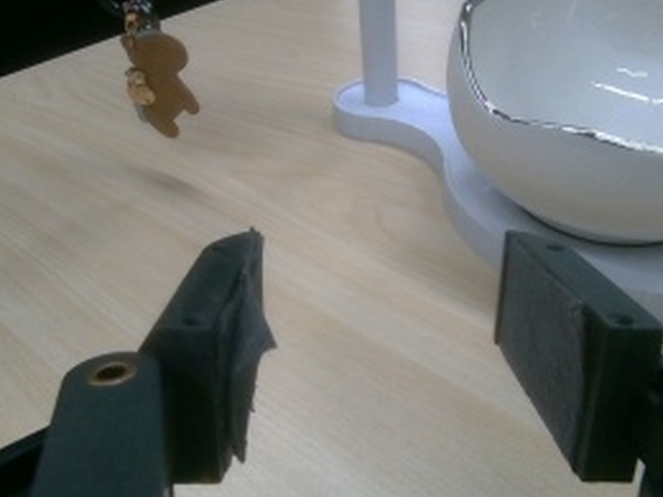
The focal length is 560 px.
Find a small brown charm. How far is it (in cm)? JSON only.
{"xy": [161, 95], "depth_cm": 26.4}
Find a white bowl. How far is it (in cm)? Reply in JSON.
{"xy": [659, 77], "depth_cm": 23.3}
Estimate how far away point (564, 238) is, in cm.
21.3
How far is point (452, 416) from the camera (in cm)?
17.4
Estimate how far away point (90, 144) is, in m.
0.34
